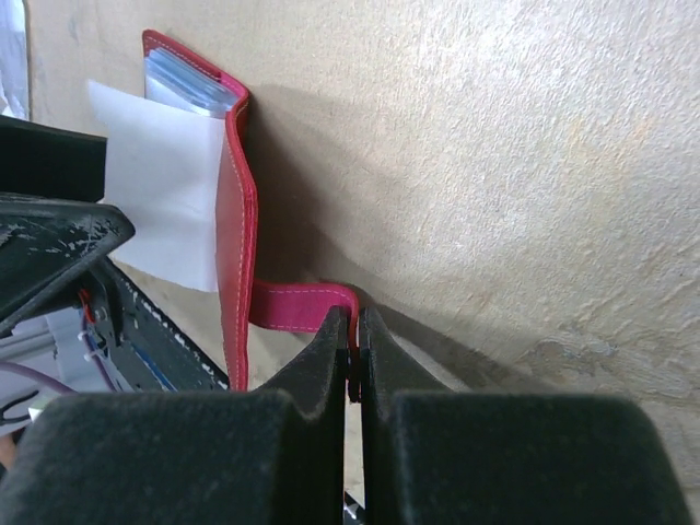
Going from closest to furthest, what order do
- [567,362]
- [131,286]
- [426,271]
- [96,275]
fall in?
[567,362] → [426,271] → [131,286] → [96,275]

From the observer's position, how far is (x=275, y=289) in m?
0.166

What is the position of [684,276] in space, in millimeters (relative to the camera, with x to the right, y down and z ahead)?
(68, 2, 88)

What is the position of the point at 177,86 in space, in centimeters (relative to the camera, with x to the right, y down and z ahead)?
(-7.5, -7.6, 17.9)

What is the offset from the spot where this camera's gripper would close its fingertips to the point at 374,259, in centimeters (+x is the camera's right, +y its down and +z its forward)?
(0.7, -1.9, 0.0)

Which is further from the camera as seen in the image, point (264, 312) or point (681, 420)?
point (264, 312)

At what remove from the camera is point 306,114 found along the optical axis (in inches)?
5.99

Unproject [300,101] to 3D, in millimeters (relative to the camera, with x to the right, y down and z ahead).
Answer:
(-20, -59, 152)

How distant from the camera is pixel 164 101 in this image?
0.184 meters

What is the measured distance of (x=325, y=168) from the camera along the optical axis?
0.153 metres

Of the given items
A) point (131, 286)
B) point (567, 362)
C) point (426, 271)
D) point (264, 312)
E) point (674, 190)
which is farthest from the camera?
point (131, 286)

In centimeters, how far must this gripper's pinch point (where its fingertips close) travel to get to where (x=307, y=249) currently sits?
3.9

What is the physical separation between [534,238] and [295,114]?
3.76 inches

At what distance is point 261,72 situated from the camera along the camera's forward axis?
0.162 meters

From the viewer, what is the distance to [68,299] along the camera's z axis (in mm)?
416

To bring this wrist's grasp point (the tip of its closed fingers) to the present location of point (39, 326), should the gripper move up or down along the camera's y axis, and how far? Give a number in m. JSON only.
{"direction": "down", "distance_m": 0.075}

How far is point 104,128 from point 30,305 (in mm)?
186

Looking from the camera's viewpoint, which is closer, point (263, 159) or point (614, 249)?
point (614, 249)

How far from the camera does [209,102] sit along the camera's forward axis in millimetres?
169

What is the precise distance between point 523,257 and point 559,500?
0.089 metres

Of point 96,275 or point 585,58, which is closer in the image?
point 585,58

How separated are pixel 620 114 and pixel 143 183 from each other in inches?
7.08

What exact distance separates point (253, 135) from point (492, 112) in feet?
0.347

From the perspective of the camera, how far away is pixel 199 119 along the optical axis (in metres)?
0.169

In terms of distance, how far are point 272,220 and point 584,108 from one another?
0.416ft

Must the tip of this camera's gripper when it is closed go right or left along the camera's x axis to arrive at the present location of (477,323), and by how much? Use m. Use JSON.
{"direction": "right", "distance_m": 0.037}

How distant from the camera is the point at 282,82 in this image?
6.14 inches
